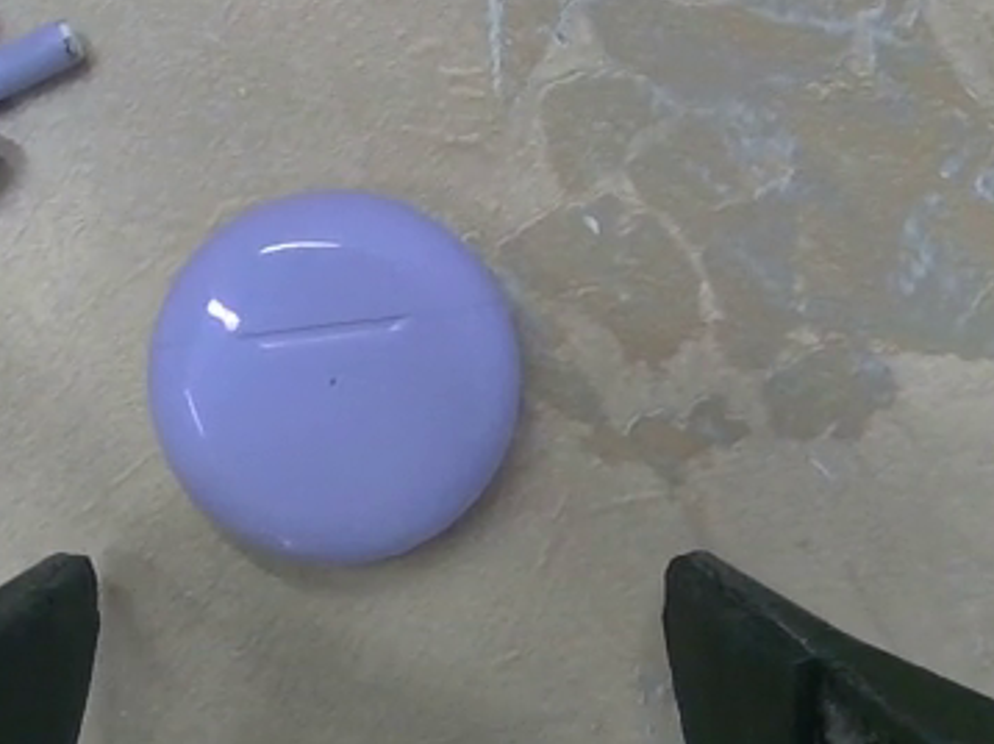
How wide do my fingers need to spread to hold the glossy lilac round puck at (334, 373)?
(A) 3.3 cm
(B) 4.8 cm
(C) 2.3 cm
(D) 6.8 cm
B
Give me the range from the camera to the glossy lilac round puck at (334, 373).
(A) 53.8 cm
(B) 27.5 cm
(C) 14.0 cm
C
